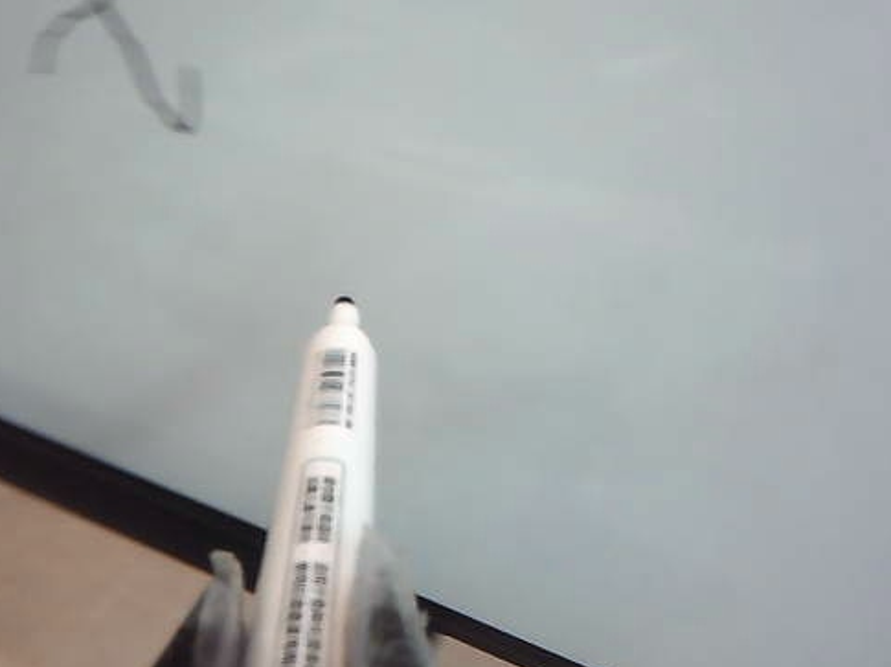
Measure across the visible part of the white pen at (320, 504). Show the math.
Real span ≈ 1.3 cm
Edges: (278, 498), (372, 512)
Span in pixels = √((372 - 278)² + (512 - 498)²) = 95 px
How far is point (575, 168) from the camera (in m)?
0.299
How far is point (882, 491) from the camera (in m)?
0.301
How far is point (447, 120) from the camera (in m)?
0.312
